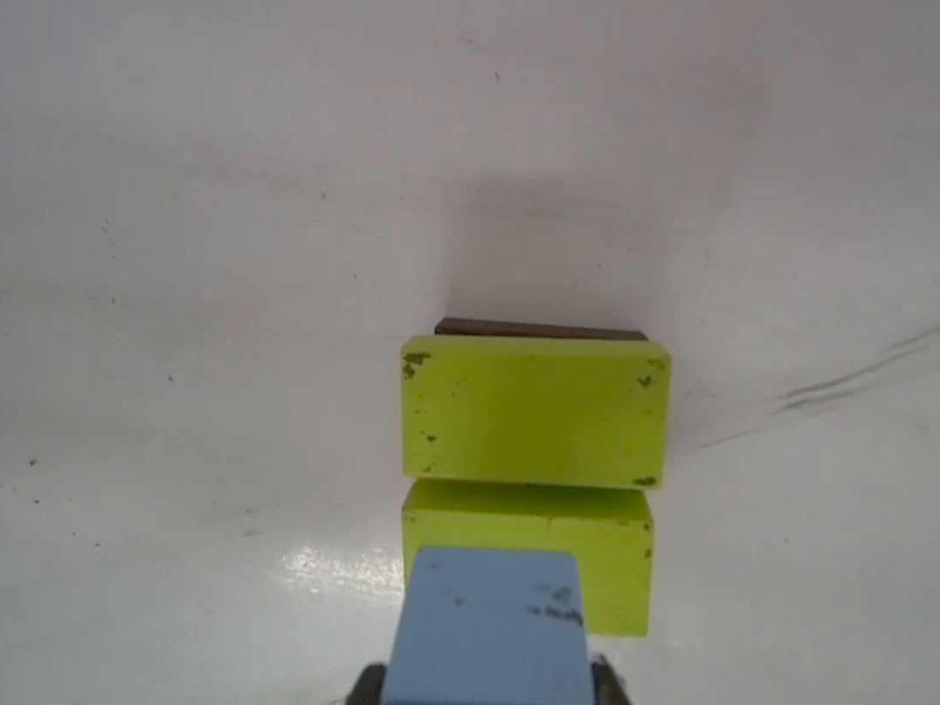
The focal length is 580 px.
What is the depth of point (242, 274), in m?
0.18
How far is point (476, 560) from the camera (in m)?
0.10
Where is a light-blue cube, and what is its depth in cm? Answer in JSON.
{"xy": [487, 698], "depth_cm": 7.9}
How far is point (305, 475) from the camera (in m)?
0.19
